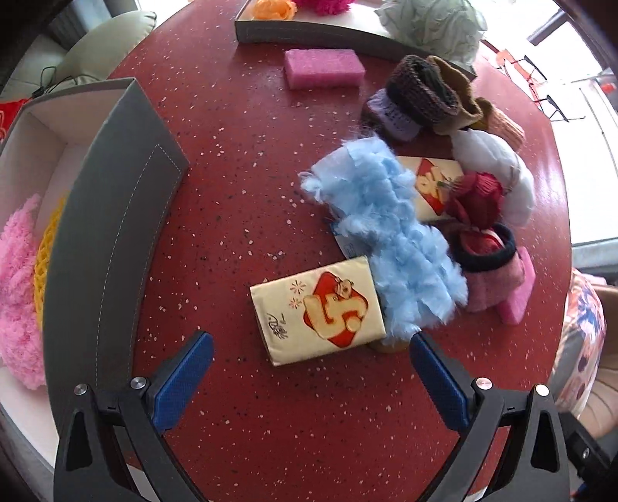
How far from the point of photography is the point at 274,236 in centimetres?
20.0

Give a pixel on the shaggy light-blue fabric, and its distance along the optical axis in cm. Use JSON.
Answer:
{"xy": [386, 239], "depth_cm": 16.3}

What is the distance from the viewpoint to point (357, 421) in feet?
0.663

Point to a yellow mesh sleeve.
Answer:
(44,254)

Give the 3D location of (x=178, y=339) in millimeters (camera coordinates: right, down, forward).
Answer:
(-119, 68, 183)

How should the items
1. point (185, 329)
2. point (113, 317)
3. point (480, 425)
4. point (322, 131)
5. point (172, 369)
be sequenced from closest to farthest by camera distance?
point (480, 425), point (172, 369), point (113, 317), point (185, 329), point (322, 131)

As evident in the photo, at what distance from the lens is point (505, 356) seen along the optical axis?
9.25 inches

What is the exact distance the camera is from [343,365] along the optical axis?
0.666 ft

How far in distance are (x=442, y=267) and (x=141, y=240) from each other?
0.220 meters

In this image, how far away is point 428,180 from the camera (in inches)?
7.26

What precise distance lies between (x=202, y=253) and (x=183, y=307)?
0.051 metres

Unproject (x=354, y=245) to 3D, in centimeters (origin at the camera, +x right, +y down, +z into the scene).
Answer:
(3.3, -1.4, 18.0)

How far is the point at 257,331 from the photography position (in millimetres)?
194

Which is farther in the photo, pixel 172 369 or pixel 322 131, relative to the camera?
pixel 322 131

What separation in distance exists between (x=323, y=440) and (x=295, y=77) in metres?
0.378

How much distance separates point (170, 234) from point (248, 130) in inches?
4.87

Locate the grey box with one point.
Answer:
(112, 239)

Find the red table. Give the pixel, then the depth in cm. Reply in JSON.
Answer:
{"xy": [240, 201], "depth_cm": 19.7}

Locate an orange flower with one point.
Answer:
(270, 7)

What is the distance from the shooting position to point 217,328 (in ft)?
0.621

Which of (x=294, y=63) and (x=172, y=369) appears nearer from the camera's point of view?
(x=172, y=369)

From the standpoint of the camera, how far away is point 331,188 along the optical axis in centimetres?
16.6

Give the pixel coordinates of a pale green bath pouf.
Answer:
(432, 27)
